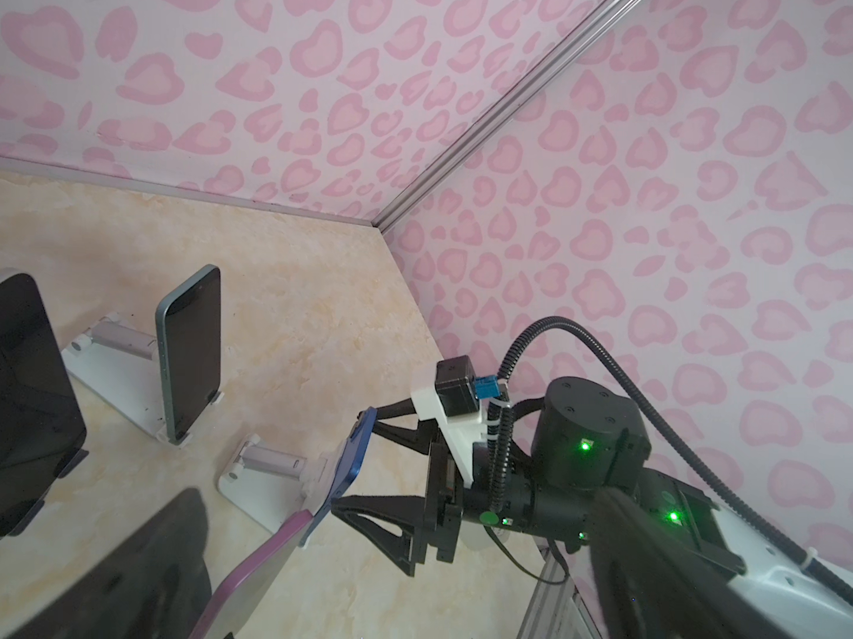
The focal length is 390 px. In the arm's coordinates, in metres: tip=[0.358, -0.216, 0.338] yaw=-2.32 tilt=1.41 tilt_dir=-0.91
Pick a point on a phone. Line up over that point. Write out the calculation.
Phone: at (359, 452)
Going straight down, the gripper lands: below the image
Error right in the image ≈ 0.120 m
Error up in the image ≈ 0.122 m
Image right, in the arm's axes = (cos(yaw), sin(yaw)) = (cos(-2.32), sin(-2.32)) = (-0.681, -0.732)
Image up, in the arm's axes = (-sin(yaw), cos(yaw)) = (0.732, -0.681)
Move = error right × image right + error up × image up = 0.120 × (-0.681, -0.732) + 0.122 × (0.732, -0.681) = (0.008, -0.171) m
Goal = tip + move = (0.358, -0.216) + (0.008, -0.171) = (0.366, -0.387) m
Length of the move = √(0.008² + (-0.171)²) = 0.171 m
Already lined up (within 0.02 m)? 0.171 ≥ 0.02, so no
